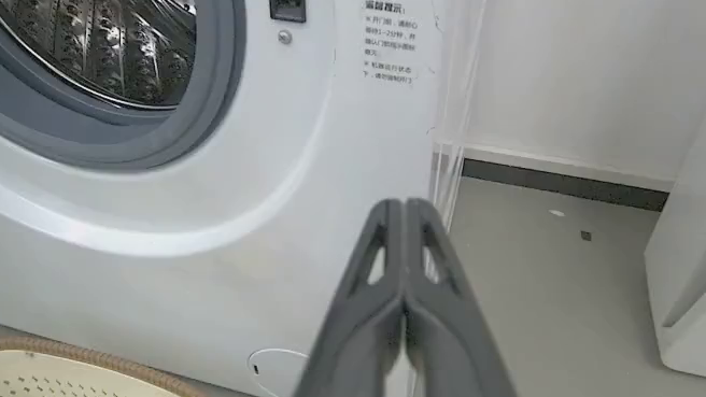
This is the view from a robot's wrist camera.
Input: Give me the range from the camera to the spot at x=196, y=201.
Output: 46.1 cm.
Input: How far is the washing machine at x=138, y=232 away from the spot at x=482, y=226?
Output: 54.9 cm.
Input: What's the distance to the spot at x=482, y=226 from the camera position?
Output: 86.7 cm.
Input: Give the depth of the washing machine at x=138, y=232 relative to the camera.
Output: 50.8 cm.
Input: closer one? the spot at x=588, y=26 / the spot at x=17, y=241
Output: The spot at x=17, y=241.
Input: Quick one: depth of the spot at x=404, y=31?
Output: 28.9 cm.
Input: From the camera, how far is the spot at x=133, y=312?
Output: 57.2 cm.
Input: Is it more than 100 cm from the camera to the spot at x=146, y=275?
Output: No.
